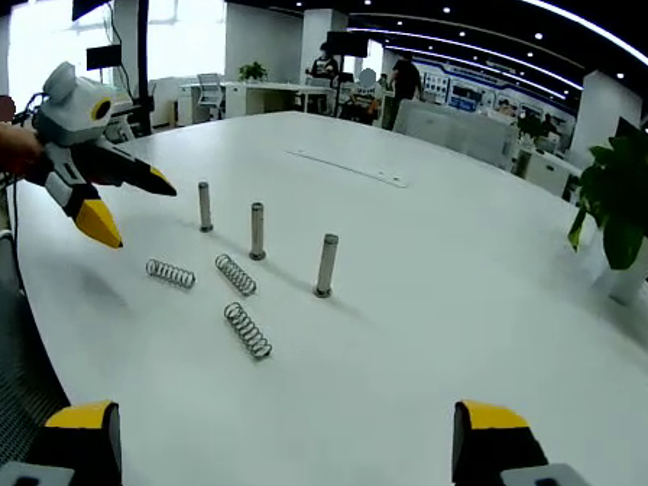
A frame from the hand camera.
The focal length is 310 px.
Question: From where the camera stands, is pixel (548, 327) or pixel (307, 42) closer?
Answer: pixel (548, 327)

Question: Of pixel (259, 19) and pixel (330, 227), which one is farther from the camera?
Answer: pixel (259, 19)

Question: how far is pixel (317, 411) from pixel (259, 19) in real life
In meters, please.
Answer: 6.43 m

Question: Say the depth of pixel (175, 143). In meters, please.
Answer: 0.69 m

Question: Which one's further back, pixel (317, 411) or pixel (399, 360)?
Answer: pixel (399, 360)

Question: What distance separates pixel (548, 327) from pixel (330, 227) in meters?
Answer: 0.30 m

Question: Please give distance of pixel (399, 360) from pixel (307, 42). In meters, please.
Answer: 6.41 m

